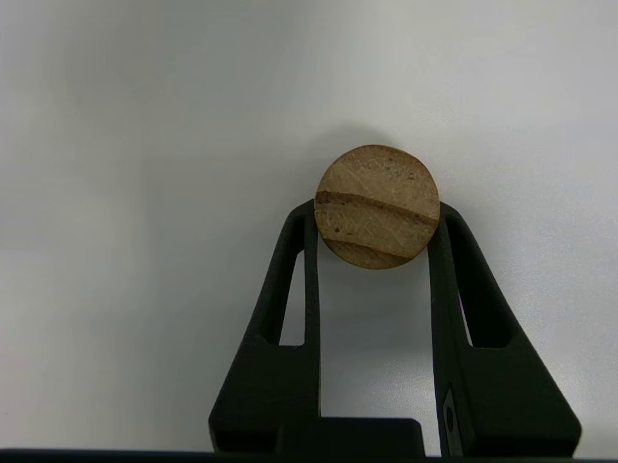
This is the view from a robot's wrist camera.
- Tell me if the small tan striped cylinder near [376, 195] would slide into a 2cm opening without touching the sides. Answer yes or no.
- No
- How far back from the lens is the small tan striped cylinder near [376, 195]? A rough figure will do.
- About 10cm
